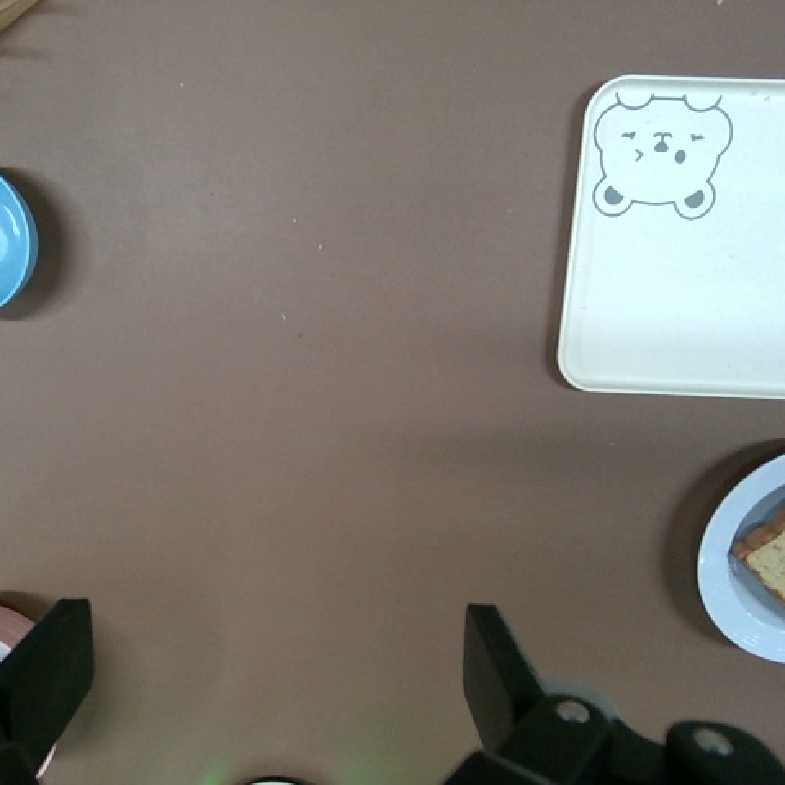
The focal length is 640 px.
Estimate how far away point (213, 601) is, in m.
0.643
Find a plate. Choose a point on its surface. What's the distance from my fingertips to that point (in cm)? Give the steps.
Where the fingertips would meet: at (279, 639), depth ≈ 16.4 cm
Plate: at (700, 287), depth ≈ 56.0 cm
Ahead = object depth − fingertip depth = 56.0 − 16.4 = 39.6 cm
Right of the fingertips ≈ 35.0 cm
Down from the fingertips ≈ -16.3 cm
Total distance = √(ahead² + right² + down²) = √(39.6² + 35.0² + (-16.3)²) = 55.3 cm
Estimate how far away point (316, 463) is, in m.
0.609
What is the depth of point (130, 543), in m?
0.633
